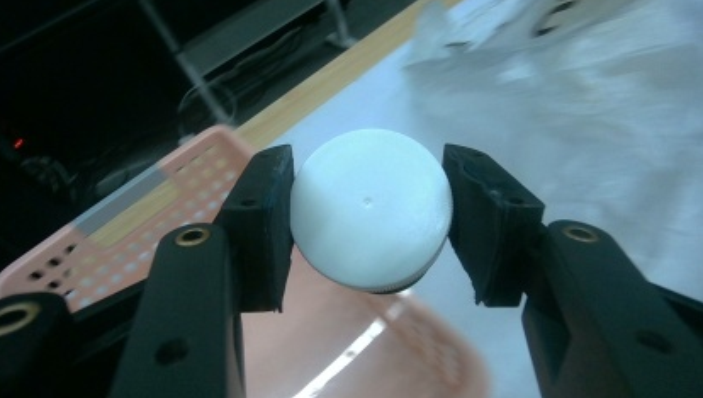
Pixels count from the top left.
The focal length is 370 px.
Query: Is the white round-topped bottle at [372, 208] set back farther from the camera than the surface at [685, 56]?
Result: No.
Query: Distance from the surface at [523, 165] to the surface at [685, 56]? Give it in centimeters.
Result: 19.1 centimeters.
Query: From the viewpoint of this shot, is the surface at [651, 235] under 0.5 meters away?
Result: Yes.
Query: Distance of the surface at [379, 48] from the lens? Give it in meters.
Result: 0.520 meters.
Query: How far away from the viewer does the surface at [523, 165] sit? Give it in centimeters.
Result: 31.0 centimeters.
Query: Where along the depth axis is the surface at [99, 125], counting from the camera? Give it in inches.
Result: 62.3 inches.
